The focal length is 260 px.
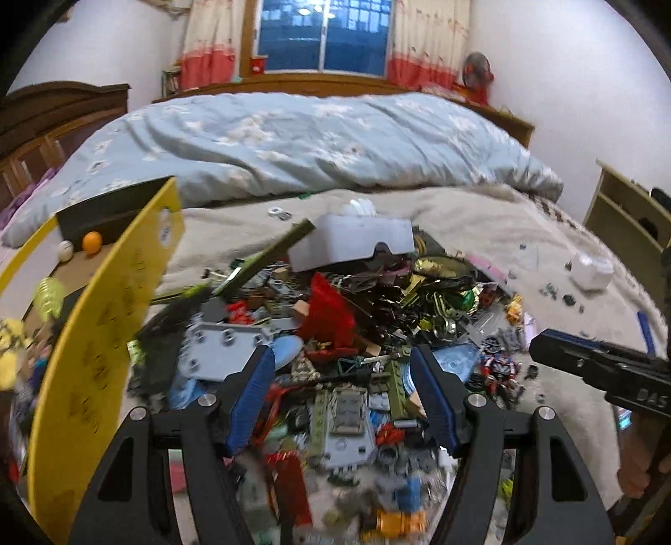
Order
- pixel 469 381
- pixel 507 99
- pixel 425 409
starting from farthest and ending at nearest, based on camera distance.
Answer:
pixel 507 99, pixel 469 381, pixel 425 409

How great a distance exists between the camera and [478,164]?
1.812 ft

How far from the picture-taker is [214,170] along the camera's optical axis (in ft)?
1.327

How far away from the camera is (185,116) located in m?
0.500

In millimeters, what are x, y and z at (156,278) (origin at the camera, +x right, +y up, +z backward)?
(-223, 3, -254)

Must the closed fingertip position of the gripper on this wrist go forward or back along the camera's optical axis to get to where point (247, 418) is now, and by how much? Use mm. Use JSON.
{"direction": "back", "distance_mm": 53}

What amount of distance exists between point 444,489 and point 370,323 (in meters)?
0.147

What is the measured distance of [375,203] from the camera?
0.444m

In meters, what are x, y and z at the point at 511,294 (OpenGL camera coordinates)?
(0.198, -0.015, -0.251)

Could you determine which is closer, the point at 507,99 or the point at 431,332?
the point at 431,332

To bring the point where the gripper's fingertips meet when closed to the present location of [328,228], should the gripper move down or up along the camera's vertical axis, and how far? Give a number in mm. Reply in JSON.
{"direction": "up", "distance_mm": 76}

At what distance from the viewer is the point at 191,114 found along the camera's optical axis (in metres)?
0.508

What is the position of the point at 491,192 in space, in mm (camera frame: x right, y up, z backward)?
(369, 217, -523)

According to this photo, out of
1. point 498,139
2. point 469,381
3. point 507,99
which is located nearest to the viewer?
point 469,381

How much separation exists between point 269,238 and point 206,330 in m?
0.184

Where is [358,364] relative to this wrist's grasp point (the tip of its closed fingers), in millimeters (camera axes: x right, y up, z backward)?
(13, -25, -50)

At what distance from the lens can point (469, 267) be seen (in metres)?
0.215

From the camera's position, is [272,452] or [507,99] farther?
[507,99]

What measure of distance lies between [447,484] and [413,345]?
0.120m

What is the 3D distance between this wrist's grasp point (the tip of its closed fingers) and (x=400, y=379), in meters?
0.079

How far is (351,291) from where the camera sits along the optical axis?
19.8 cm

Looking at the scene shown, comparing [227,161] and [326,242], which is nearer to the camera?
[326,242]

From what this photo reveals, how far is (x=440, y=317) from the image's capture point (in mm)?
209

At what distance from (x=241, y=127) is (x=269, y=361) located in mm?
586

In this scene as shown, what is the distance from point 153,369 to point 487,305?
31.6 centimetres

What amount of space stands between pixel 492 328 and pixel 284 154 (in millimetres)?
461

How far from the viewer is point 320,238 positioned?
207 mm
